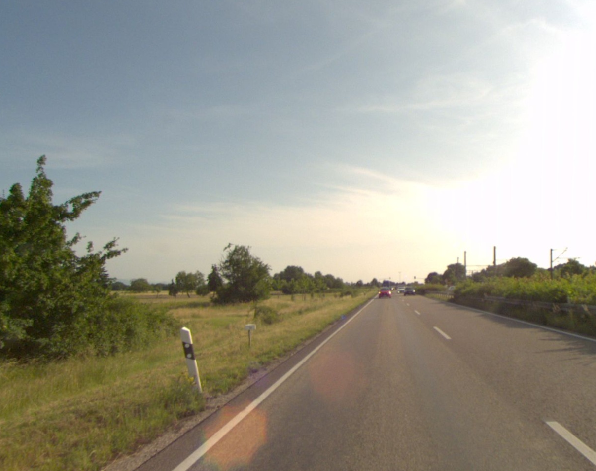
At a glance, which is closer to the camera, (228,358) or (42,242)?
(228,358)

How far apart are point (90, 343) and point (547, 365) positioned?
48.9 ft

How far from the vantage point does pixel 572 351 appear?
30.3ft

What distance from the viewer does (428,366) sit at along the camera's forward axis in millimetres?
8682

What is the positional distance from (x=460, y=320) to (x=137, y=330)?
43.4 ft

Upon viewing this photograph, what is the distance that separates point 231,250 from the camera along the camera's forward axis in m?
55.5

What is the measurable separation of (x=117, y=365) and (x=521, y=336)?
12036 millimetres

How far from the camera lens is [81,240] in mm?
15984

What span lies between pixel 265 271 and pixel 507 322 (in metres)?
41.3

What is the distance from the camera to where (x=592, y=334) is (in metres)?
11.5

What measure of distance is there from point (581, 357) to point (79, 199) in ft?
49.0

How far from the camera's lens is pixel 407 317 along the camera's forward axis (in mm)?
21985

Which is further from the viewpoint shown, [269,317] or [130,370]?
[269,317]

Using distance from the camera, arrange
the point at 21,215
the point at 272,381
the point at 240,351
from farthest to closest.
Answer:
the point at 21,215, the point at 240,351, the point at 272,381

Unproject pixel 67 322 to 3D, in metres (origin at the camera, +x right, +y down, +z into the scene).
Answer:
(-6.85, 2.81, 15.31)

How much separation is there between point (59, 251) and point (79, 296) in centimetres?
159

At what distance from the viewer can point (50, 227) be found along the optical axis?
49.3 ft

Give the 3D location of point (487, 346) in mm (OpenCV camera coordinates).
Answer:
(5102, 2941, 10969)

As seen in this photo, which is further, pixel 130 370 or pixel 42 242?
pixel 42 242

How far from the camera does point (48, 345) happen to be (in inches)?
550

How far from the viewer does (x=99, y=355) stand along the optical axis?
16684mm

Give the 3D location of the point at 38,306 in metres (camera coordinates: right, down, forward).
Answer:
(-6.97, 2.10, 14.05)

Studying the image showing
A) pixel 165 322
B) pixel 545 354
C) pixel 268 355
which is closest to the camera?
pixel 545 354
